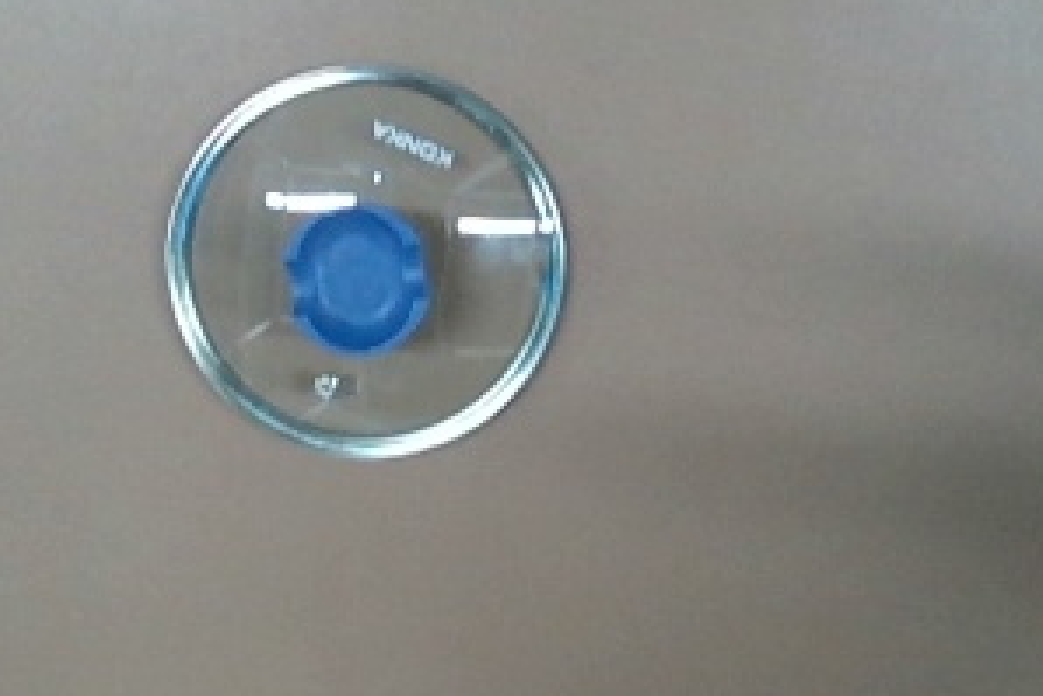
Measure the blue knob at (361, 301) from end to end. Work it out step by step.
Actual span ~ 6.0 cm
Opposite edges: (346, 208), (371, 356)
Apparent span = sqrt((371 - 346)**2 + (356 - 208)**2) = 150 px
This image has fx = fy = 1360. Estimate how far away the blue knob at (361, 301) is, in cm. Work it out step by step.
Distance from the camera = focal length * actual span / apparent span = 1360 * 6.0 / 150 = 54.4 cm
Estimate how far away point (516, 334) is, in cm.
59.9
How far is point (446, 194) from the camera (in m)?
0.59
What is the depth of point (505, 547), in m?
0.61
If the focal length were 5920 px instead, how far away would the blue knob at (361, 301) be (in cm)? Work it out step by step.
Distance from the camera = focal length * actual span / apparent span = 5920 * 6.0 / 150 = 236.8 cm
